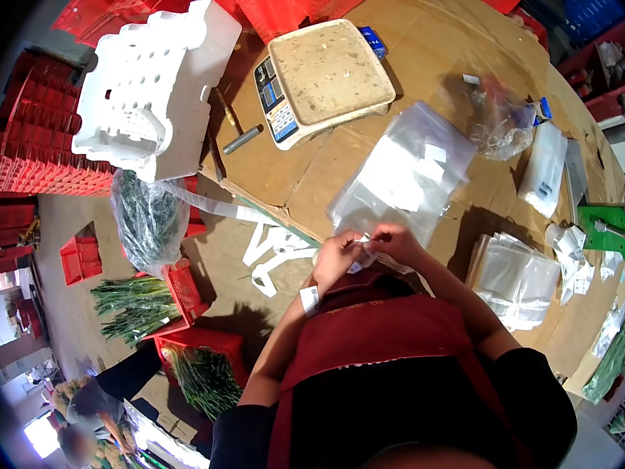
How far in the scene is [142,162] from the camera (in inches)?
18.04

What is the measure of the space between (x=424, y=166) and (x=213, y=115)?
1.747 ft

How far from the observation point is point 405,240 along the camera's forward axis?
402 mm

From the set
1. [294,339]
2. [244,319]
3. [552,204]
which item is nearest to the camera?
[294,339]

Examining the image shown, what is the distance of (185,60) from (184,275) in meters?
1.38

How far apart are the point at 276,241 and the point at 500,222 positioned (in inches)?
47.17

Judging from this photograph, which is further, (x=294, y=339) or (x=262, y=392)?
(x=294, y=339)

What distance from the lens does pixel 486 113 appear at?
1.481 feet

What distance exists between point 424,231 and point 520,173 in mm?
371

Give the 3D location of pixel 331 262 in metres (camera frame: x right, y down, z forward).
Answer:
(0.033, 0.048, 0.408)

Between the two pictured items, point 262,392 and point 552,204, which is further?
point 552,204

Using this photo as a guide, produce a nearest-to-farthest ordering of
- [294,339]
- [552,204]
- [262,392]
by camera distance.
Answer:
[262,392]
[294,339]
[552,204]

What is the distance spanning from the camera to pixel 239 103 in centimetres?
54.9

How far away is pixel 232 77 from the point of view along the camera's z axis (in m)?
0.55

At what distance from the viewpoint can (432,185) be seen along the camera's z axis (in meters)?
0.46

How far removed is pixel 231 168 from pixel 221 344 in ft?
4.14

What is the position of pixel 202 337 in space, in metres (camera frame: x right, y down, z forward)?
(-0.764, 0.696, 1.410)

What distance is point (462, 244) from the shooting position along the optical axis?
1.653ft

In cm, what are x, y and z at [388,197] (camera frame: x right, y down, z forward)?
(16.2, -8.1, 49.6)

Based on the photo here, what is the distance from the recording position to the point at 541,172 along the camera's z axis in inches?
16.59

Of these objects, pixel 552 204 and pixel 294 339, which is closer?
pixel 294 339

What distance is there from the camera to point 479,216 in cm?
49.6

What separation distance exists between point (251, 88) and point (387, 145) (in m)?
0.39
